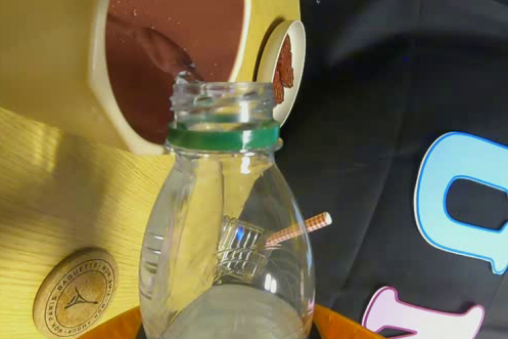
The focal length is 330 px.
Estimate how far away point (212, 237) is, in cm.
8.7
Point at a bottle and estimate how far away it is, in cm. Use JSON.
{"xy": [225, 288], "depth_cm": 8.7}
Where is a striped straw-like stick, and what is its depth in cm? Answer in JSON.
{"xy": [275, 239], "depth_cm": 8.9}
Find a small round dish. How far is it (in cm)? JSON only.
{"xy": [292, 29], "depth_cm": 54.5}
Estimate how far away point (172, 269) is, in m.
0.089
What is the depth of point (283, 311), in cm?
9.0
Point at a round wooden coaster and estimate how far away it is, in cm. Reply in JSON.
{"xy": [75, 293], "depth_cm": 26.1}
